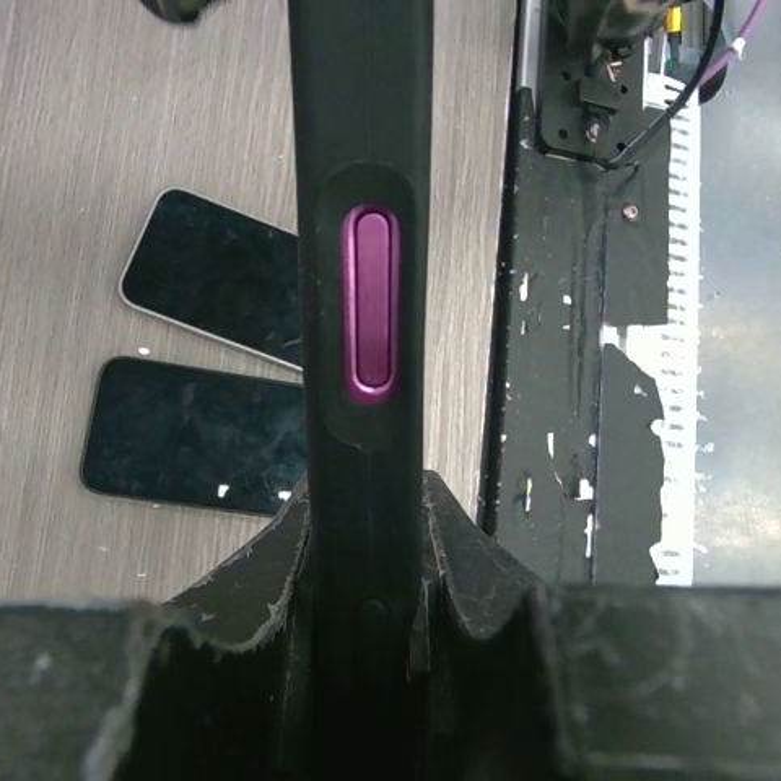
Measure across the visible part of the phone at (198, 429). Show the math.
Actual span ≈ 7.0 cm
Edges: (187, 505), (208, 372)
Apparent span = sqrt((208 - 187)^2 + (505 - 372)^2) = 135 px
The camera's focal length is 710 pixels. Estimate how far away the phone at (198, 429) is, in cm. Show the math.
Depth = focal length * actual span / apparent span = 710 * 7.0 / 135 = 36.8 cm
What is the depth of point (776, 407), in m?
0.451
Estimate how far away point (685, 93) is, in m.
0.393
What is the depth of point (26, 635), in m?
0.033
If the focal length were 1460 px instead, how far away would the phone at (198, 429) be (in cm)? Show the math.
Depth = focal length * actual span / apparent span = 1460 * 7.0 / 135 = 75.7 cm
